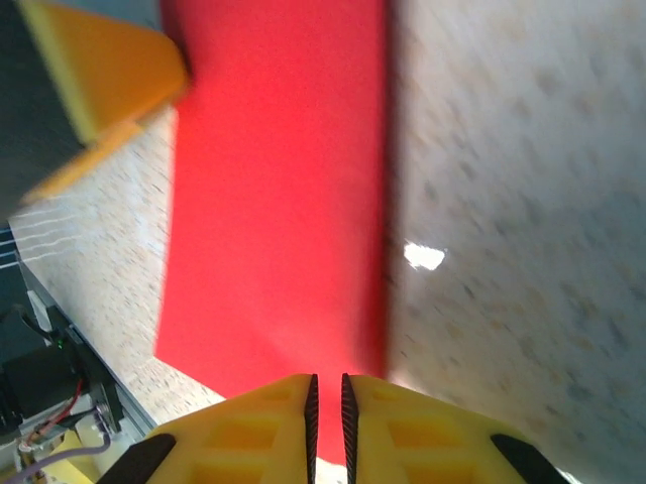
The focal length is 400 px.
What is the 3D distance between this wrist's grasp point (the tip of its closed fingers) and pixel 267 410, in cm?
2.5

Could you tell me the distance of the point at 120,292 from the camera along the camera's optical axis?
26.0 centimetres

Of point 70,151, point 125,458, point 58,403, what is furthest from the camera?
point 58,403

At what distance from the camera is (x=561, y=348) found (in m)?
0.069

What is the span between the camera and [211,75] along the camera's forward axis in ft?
0.383

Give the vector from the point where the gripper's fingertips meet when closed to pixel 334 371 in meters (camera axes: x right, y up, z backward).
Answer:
(0.002, -0.002, -0.021)

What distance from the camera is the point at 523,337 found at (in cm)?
7.3

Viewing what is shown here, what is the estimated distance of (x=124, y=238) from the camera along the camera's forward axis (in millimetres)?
220

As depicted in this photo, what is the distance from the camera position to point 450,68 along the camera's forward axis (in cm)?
6.8

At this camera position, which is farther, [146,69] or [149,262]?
[149,262]

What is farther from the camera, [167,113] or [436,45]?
[167,113]

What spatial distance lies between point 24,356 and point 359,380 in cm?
45.6

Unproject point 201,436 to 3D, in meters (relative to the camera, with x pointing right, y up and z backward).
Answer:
(-0.020, -0.031, -0.063)

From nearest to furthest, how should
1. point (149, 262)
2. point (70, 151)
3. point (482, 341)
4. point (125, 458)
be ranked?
point (125, 458), point (482, 341), point (70, 151), point (149, 262)

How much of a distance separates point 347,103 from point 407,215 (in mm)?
27

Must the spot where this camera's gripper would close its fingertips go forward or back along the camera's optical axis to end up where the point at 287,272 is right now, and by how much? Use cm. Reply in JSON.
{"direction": "forward", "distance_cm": 2.4}

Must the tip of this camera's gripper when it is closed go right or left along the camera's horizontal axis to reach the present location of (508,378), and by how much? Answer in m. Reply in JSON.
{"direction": "right", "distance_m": 0.035}

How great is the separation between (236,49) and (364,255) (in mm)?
65

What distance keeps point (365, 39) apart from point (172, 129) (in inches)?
3.63

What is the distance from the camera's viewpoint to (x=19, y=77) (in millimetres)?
93

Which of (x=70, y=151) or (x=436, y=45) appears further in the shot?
(x=70, y=151)

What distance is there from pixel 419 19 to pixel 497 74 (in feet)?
0.058

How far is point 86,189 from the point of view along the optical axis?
0.805 ft

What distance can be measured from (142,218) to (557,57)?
0.596 ft

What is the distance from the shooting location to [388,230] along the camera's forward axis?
88mm

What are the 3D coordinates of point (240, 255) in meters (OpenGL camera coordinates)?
(-0.028, -0.003, -0.133)

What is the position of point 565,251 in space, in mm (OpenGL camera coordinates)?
(39, -1, -64)
